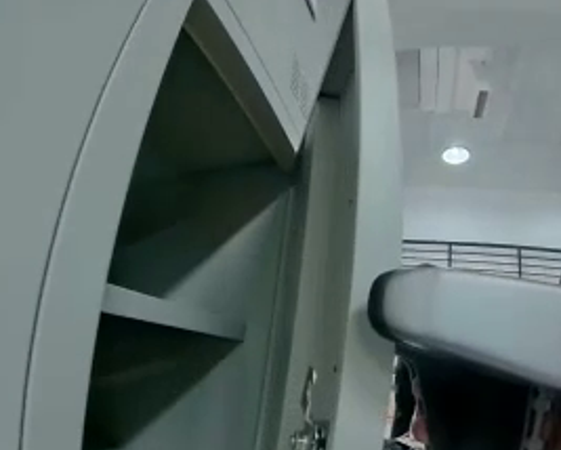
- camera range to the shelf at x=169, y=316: 9.4in
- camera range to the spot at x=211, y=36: 10.0in
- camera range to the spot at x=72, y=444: 3.7in
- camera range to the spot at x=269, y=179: 17.9in
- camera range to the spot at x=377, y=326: 4.1in
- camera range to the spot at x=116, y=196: 5.5in
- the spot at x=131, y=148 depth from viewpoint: 6.0in
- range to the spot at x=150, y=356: 15.9in
